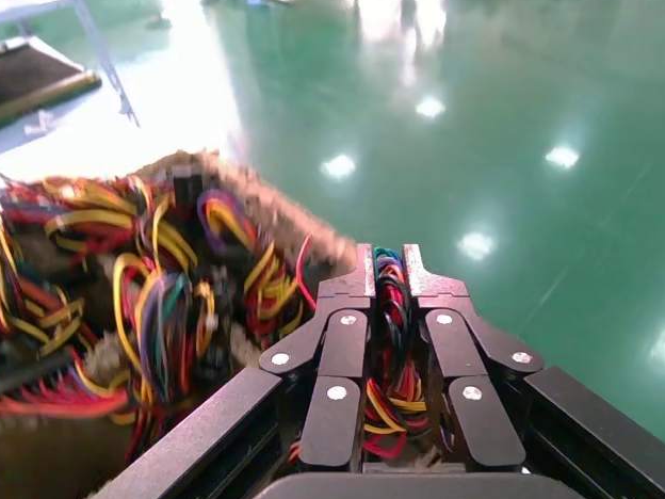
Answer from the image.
[request] What distance is pixel 182,70 from the camera at? Measure in feet. Roughly is fine.
[reply] Depth: 8 ft.
[request] whats closer to the camera pixel 598,187 or pixel 440,45
[reply] Pretty sure it's pixel 598,187.
[request] How far from the camera would you say pixel 238,53 is? Measure in feet. Roughly is fine.
[reply] Roughly 9 ft.
[request] distance camera pixel 438,272
Measure in feet. Roughly is fine.
[reply] The depth is 5 ft.
